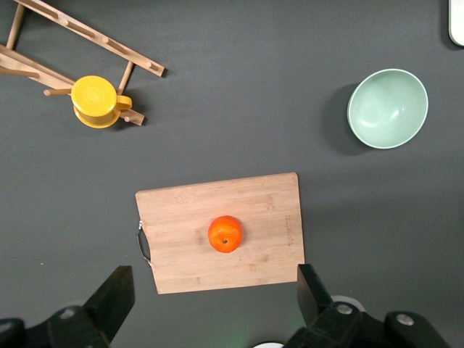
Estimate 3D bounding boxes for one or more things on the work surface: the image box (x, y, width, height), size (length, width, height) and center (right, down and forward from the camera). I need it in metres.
- light green bowl: [347, 69, 81, 80], [0.132, 0.127, 0.045], [0.279, -0.117, 0.511] m

